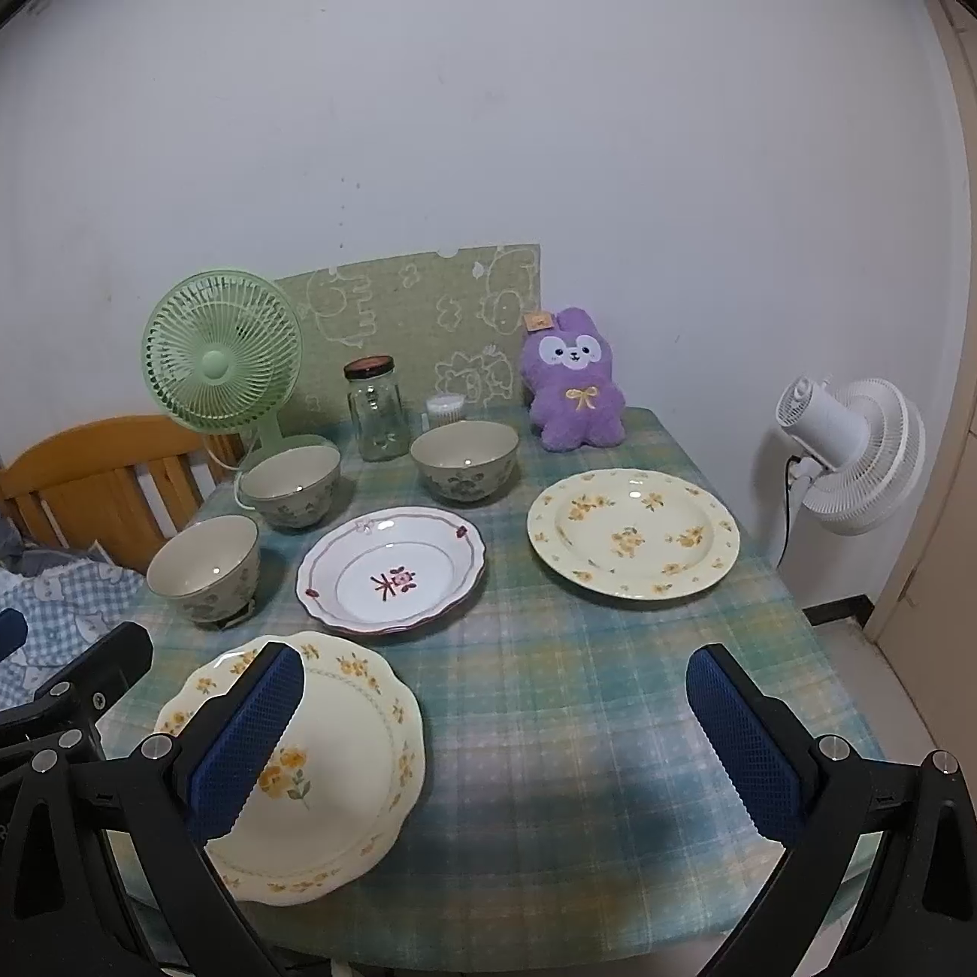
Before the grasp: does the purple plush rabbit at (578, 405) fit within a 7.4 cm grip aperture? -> No
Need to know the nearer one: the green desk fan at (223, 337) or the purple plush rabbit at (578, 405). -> The green desk fan is nearer.
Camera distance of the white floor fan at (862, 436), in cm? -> 56.6 cm or so.
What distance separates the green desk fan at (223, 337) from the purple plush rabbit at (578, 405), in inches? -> Best guess: 18.0 in.
